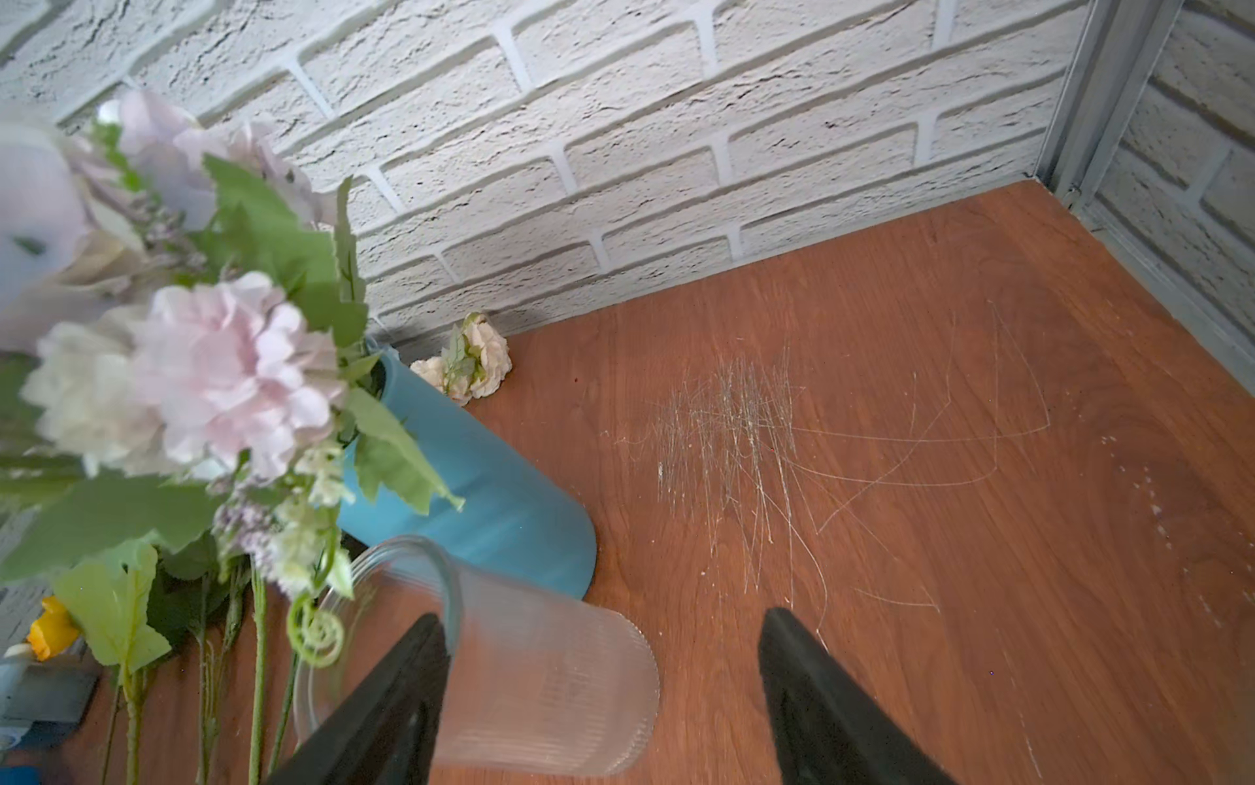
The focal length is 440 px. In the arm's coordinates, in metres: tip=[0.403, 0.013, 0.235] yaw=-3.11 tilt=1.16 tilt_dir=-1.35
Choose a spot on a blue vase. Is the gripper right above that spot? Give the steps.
Blue vase: pixel (520, 530)
Going straight down, the gripper lands at: (750, 703)
Error right in the image ~ -0.103 m
Error up in the image ~ 0.078 m
Image right, in the arm's axes = (cos(yaw), sin(yaw)) = (cos(-3.11), sin(-3.11)) = (-1.000, -0.032)
Image up, in the arm's axes = (-sin(yaw), cos(yaw)) = (0.032, -1.000)
Move = error right * image right + error up * image up = -0.103 * (-1.000, -0.032) + 0.078 * (0.032, -1.000) = (0.105, -0.075) m
Target = tip + move = (0.403, 0.013) + (0.105, -0.075) = (0.508, -0.062) m
Distance to move = sqrt(0.105**2 + (-0.075)**2) = 0.129 m
Lined up (within 0.02 m)? 0.129 >= 0.02, so no
